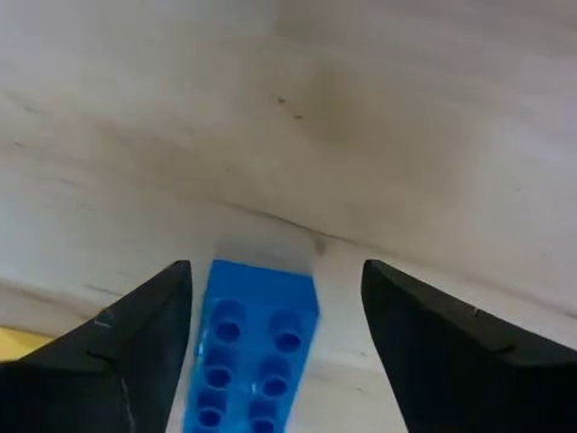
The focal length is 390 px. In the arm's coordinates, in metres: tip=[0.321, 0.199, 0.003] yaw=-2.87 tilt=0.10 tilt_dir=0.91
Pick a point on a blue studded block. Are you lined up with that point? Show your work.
Blue studded block: at (254, 343)
Where the gripper would land: (286, 280)
Offset right in the image ≈ -0.008 m
Offset up in the image ≈ -0.014 m
Image right, in the arm's axes = (cos(yaw), sin(yaw)) = (cos(-2.87), sin(-2.87)) = (-0.963, -0.268)
Image up, in the arm's axes = (-sin(yaw), cos(yaw)) = (0.268, -0.963)
Move = offset right × image right + offset up × image up = -0.008 × (-0.963, -0.268) + (-0.014) × (0.268, -0.963) = (0.004, 0.016) m
Goal = tip + move = (0.321, 0.199) + (0.004, 0.016) = (0.325, 0.215) m
Length of the move = √(0.004² + 0.016²) = 0.016 m
Lined up (within 0.02 m)? 0.016 < 0.02, so yes
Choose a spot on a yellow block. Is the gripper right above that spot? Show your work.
Yellow block: at (21, 343)
Where the gripper would land: (286, 280)
Offset right in the image ≈ -0.089 m
Offset up in the image ≈ -0.033 m
Image right, in the arm's axes = (cos(yaw), sin(yaw)) = (cos(-2.87), sin(-2.87)) = (-0.963, -0.268)
Image up, in the arm's axes = (-sin(yaw), cos(yaw)) = (0.268, -0.963)
Move = offset right × image right + offset up × image up = -0.089 × (-0.963, -0.268) + (-0.033) × (0.268, -0.963) = (0.077, 0.056) m
Goal = tip + move = (0.321, 0.199) + (0.077, 0.056) = (0.398, 0.255) m
Length of the move = √(0.077² + 0.056²) = 0.095 m
Lined up (within 0.02 m)? 0.095 ≥ 0.02, so no
